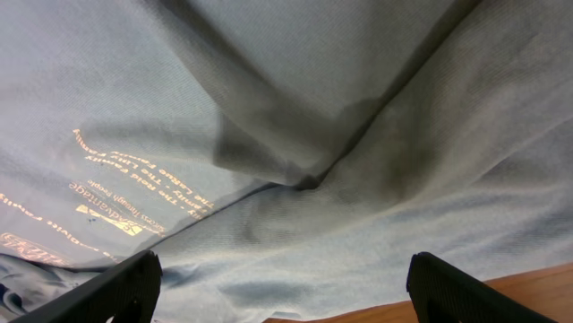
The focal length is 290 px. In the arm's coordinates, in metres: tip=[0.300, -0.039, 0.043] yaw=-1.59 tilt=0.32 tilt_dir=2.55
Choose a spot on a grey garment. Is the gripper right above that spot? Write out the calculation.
Grey garment: pixel (361, 119)
Going straight down, the gripper lands at: (298, 194)
Error right in the image ≈ 0.021 m
Error up in the image ≈ 0.027 m
Image right, in the arm's axes = (cos(yaw), sin(yaw)) = (cos(-1.59), sin(-1.59)) = (-0.019, -1.000)
Image up, in the arm's axes = (-sin(yaw), cos(yaw)) = (1.000, -0.019)
Move = error right × image right + error up × image up = 0.021 × (-0.019, -1.000) + 0.027 × (1.000, -0.019) = (0.027, -0.022) m
New position = tip + move = (0.300, -0.039) + (0.027, -0.022) = (0.327, -0.061) m
Length of the move = √(0.027² + (-0.022)²) = 0.035 m
Lined up (within 0.02 m)? 0.035 ≥ 0.02, so no
